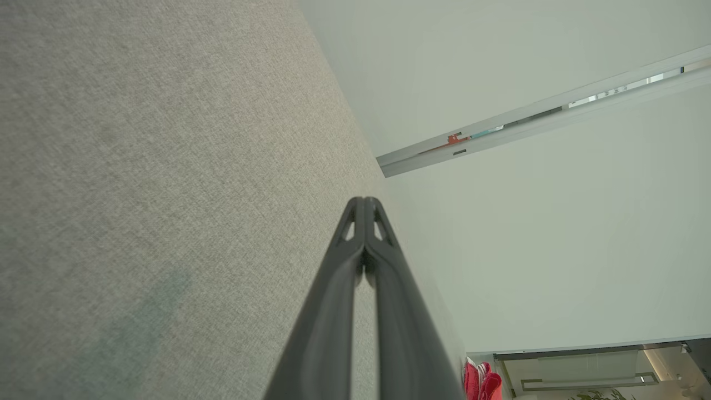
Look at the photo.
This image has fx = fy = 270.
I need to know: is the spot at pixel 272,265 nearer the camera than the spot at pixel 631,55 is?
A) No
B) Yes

B

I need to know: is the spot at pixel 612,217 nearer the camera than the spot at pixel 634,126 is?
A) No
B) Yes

A

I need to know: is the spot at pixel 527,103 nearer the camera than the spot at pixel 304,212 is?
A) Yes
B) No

B

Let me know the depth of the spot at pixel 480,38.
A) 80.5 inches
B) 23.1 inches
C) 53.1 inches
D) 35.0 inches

B

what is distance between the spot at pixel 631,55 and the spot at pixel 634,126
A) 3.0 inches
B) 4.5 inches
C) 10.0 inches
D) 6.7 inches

D

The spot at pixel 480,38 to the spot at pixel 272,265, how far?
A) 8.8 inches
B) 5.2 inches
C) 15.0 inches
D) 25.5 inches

D

